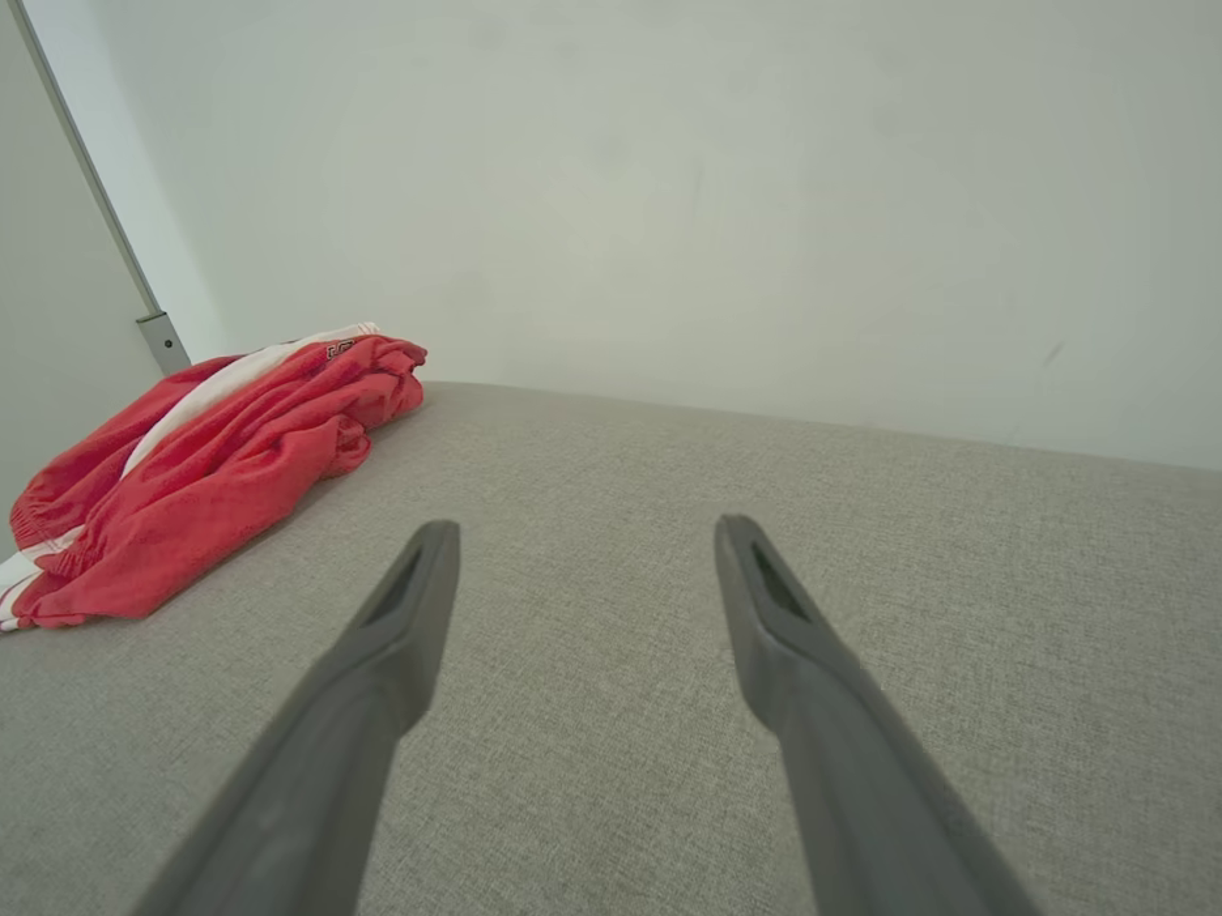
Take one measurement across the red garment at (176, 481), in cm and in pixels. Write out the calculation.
Real size ≈ 27.1 cm
Edges: (26, 587), (382, 337)
Apparent size = sqrt((382 - 26)^2 + (587 - 337)^2) = 435 px
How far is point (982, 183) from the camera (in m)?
0.42
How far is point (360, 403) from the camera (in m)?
0.44
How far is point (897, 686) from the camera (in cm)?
20.5
